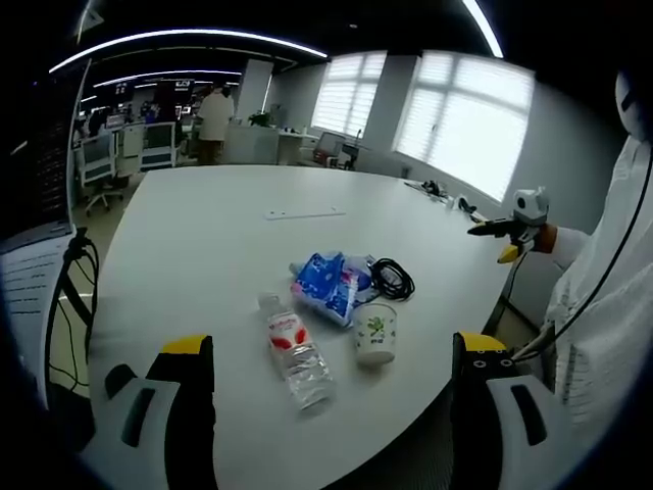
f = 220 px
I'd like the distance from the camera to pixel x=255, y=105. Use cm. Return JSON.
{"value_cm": 470.7}
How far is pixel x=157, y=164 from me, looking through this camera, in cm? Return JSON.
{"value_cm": 168.9}
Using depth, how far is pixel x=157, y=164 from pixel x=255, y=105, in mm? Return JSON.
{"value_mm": 4154}
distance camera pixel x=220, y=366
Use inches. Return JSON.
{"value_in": 8.7}
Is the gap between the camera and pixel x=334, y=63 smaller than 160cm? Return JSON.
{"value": false}
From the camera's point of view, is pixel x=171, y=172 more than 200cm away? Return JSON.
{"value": false}
